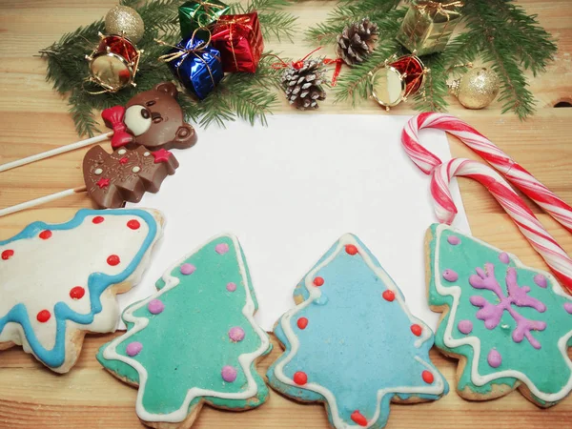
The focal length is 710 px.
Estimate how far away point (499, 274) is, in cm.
41.9
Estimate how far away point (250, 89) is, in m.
0.508
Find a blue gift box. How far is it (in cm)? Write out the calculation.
Pixel: (196, 66)
Endpoints: (179, 42), (212, 90)
Apparent span = √((212 - 179)² + (90 - 42)²) = 58 px
Real span ≈ 3.8 cm
Depth = focal length · real span / apparent span = 710 · 3.8 / 58 = 46.5 cm
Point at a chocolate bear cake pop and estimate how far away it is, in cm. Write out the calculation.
Pixel: (158, 119)
Endpoints: (135, 95), (186, 147)
Apparent span = √((186 - 135)² + (147 - 95)²) = 73 px
Real span ≈ 4.8 cm
Depth = focal length · real span / apparent span = 710 · 4.8 / 73 = 46.7 cm
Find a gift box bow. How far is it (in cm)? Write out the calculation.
Pixel: (189, 51)
Endpoints: (155, 41), (219, 58)
Apparent span = √((219 - 155)² + (58 - 41)²) = 66 px
Real span ≈ 4.4 cm
Depth = focal length · real span / apparent span = 710 · 4.4 / 66 = 47.3 cm
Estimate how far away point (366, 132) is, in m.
0.488
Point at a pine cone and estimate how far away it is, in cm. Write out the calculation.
Pixel: (304, 85)
Endpoints: (299, 108), (310, 60)
Apparent span = √((310 - 299)² + (108 - 60)²) = 49 px
Real span ≈ 3.3 cm
Depth = focal length · real span / apparent span = 710 · 3.3 / 49 = 47.8 cm
